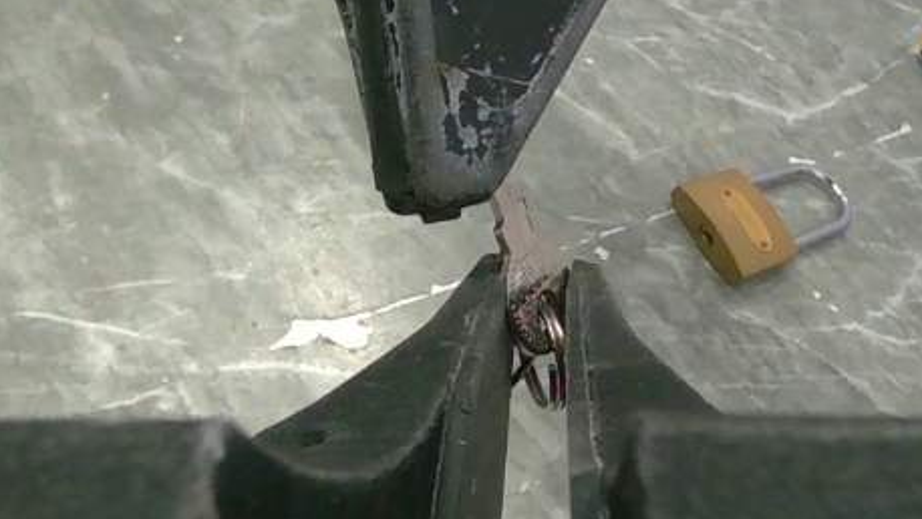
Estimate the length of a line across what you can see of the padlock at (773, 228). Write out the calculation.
Actual span ≈ 4.9 cm
Opposite edges: (748, 176), (790, 261)
Span in the image = √((790 − 748)² + (261 − 176)²) = 95 px
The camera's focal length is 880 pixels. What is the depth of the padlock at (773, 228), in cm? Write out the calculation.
Depth = focal length × actual span / span in the image = 880 × 4.9 / 95 = 45.4 cm
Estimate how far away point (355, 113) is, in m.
0.392
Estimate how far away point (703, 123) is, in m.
0.494
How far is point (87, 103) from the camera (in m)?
0.339
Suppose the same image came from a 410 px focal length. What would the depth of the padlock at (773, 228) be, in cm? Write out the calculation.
Depth = focal length × actual span / span in the image = 410 × 4.9 / 95 = 21.1 cm
